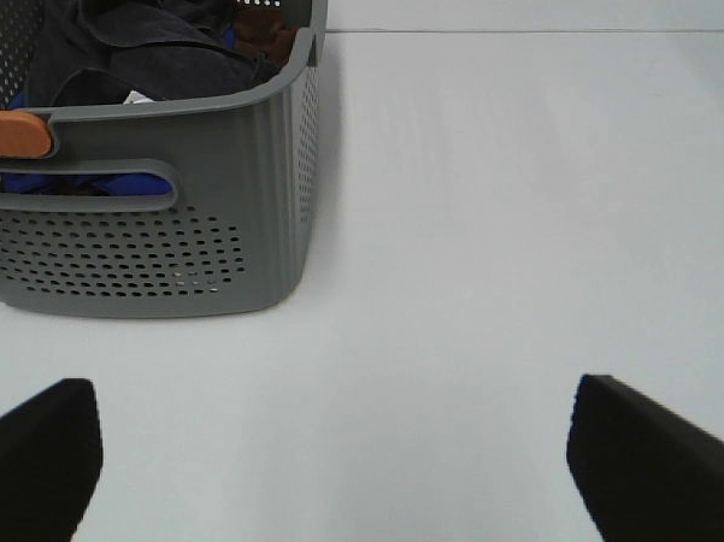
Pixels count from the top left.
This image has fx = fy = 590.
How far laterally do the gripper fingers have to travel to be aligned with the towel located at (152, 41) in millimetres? left 141 millimeters
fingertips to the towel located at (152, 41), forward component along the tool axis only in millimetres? 413 millimeters
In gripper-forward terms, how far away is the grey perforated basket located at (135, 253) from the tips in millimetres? 246 millimeters
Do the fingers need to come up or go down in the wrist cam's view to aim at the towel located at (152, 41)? up
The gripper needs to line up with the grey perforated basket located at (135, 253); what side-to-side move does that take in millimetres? left 120 millimeters
